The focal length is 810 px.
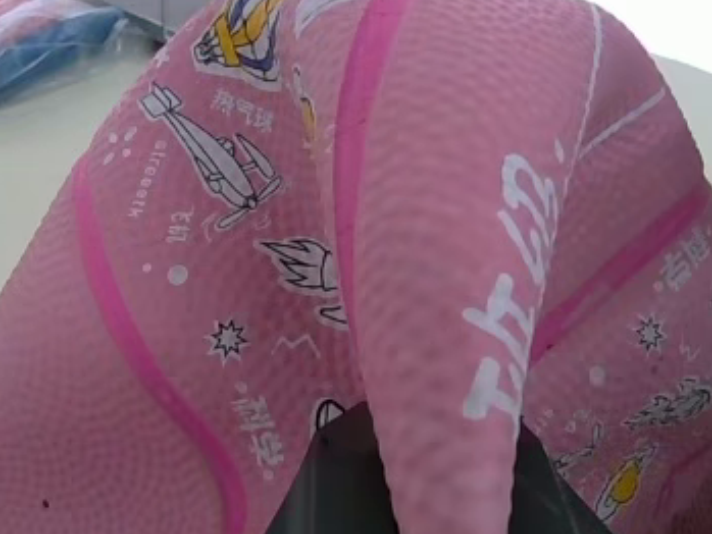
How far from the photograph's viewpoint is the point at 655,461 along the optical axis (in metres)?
0.130

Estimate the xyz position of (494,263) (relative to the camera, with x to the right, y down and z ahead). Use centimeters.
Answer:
(1.2, 0.0, 6.9)

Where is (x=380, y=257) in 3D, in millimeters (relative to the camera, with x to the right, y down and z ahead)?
(2, -1, 71)

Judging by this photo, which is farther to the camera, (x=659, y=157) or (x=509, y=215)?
(x=659, y=157)

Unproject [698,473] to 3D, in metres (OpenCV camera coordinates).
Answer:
(0.057, 0.035, 0.134)

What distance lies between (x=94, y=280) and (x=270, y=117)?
0.038 metres

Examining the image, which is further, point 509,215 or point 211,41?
point 211,41

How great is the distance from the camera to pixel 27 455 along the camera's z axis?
125 millimetres

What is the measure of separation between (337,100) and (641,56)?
0.166 feet

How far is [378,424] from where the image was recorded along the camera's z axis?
0.066m

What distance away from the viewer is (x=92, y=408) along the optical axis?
0.400 feet

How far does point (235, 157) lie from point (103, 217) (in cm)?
2.6

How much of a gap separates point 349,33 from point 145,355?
56mm

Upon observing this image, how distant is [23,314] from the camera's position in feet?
0.439

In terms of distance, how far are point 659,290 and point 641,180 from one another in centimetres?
2.1

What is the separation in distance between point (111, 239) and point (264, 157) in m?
0.029

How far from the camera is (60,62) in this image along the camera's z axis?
0.489m

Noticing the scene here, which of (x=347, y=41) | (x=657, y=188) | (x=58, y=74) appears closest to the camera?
(x=347, y=41)

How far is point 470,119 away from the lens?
3.09 inches

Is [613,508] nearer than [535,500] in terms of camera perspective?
No

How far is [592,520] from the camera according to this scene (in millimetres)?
65

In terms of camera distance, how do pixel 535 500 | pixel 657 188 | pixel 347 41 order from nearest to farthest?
1. pixel 535 500
2. pixel 347 41
3. pixel 657 188

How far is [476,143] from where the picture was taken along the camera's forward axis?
0.251 ft
